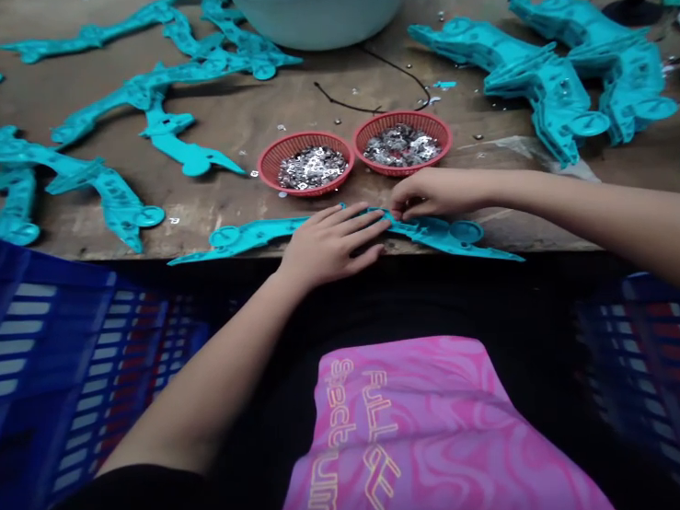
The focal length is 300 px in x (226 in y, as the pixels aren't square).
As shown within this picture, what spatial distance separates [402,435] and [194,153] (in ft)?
1.779

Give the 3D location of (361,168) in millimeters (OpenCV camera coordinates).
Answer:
(33, -173, 434)

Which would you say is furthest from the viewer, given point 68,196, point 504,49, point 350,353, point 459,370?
point 68,196

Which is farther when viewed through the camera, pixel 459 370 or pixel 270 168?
pixel 270 168

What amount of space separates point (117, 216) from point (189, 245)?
0.128 m

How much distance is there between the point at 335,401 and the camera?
0.282 meters

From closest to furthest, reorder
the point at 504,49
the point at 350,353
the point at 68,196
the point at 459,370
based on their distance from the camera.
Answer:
the point at 459,370, the point at 350,353, the point at 504,49, the point at 68,196

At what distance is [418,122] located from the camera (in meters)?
0.419

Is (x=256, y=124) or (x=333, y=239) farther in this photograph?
(x=256, y=124)

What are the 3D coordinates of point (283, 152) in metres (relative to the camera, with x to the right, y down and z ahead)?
(-0.086, -0.209, 0.449)

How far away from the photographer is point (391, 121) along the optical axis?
0.429m

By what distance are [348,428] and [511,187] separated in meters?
0.302

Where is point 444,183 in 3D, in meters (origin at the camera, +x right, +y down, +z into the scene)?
(0.106, -0.097, 0.286)

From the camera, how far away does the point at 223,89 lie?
0.542 meters

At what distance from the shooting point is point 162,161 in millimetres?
508

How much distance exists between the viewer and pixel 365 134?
17.24 inches

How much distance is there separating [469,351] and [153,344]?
1.791 ft

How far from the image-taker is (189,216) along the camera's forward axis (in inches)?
18.26

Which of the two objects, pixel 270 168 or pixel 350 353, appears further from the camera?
pixel 270 168

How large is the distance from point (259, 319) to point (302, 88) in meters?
0.521

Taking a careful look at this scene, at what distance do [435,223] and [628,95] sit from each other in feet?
1.112

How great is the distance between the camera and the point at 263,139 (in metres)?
0.489

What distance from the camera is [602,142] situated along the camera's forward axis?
14.91 inches
